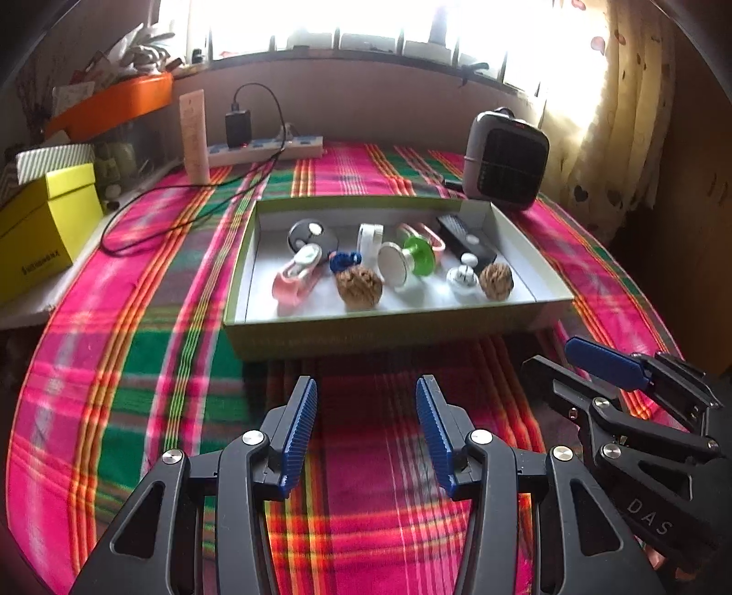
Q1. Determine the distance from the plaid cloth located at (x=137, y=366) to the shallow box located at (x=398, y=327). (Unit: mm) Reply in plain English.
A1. The segment joining the plaid cloth located at (x=137, y=366) and the shallow box located at (x=398, y=327) has a length of 175 millimetres.

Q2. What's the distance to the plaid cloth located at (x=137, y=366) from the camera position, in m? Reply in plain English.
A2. The plaid cloth located at (x=137, y=366) has a depth from the camera of 0.142 metres.

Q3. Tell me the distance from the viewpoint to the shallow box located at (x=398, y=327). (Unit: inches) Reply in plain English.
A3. The shallow box located at (x=398, y=327) lies at roughly 6.1 inches from the camera.

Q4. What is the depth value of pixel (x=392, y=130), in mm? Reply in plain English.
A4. The z-distance from the camera to pixel (x=392, y=130) is 546 millimetres.

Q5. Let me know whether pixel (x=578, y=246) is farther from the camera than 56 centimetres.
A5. no

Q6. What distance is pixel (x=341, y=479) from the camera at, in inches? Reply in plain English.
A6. Along the camera's viewing axis, pixel (x=341, y=479) is 4.7 inches out.

